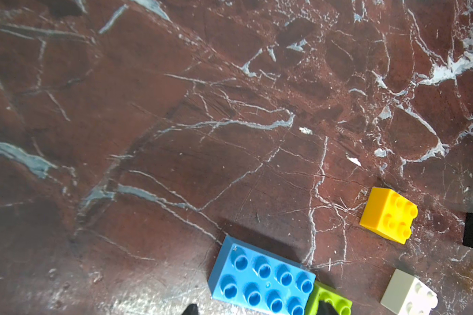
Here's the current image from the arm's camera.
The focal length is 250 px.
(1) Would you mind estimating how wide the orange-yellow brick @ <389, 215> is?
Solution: 0.036 m
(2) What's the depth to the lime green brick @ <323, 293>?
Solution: 0.169 m
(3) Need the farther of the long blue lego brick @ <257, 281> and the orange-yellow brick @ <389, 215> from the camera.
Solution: The orange-yellow brick
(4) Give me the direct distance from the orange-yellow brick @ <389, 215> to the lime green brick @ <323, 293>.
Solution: 0.074 m
